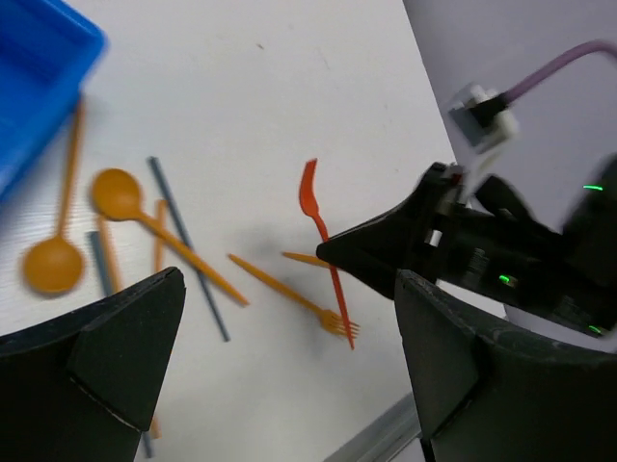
**farther from camera: the spot at pixel (328, 71) or the spot at pixel (33, 99)? Reply in plain English.**
Between the spot at pixel (328, 71) and the spot at pixel (33, 99), the greater distance from the camera belongs to the spot at pixel (328, 71).

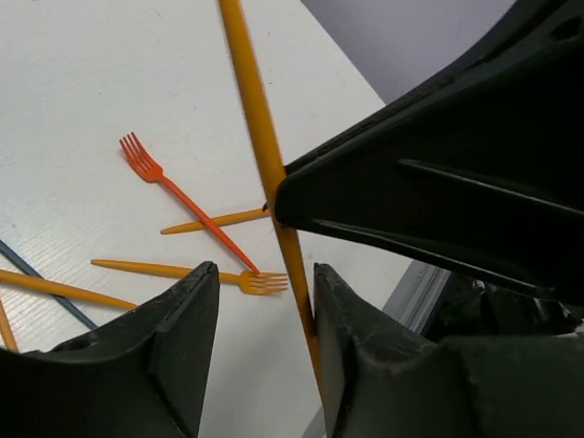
**farther from camera: the spot at pixel (105, 159) or the spot at pixel (365, 328)? Reply in plain English.**
Between the spot at pixel (105, 159) and the spot at pixel (365, 328), the greater distance from the camera belongs to the spot at pixel (105, 159).

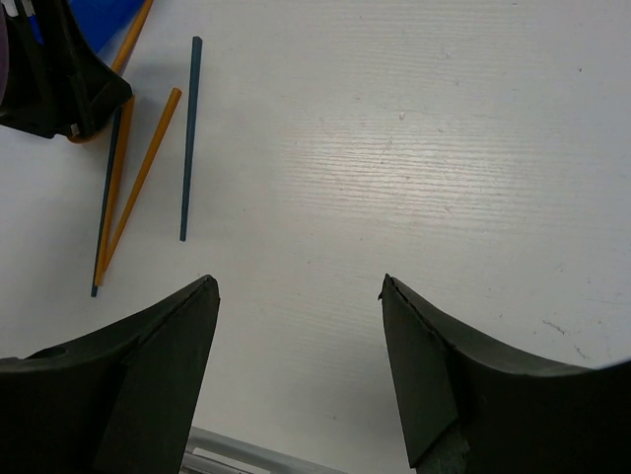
**farther from camera: the spot at pixel (35, 18) or the spot at pixel (416, 440)? Reply in plain English.**
Between the spot at pixel (35, 18) and the spot at pixel (416, 440), the greater distance from the camera belongs to the spot at pixel (35, 18).

